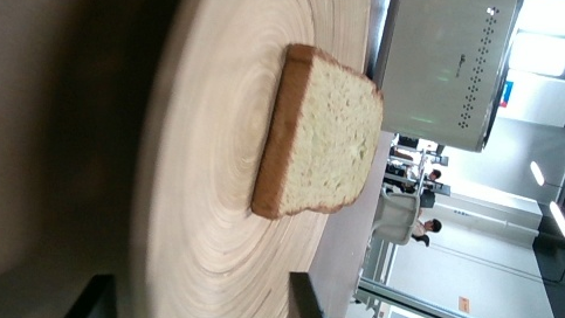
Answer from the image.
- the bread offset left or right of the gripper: right by 7 centimeters
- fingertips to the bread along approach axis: 15 centimeters
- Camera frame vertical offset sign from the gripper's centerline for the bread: up
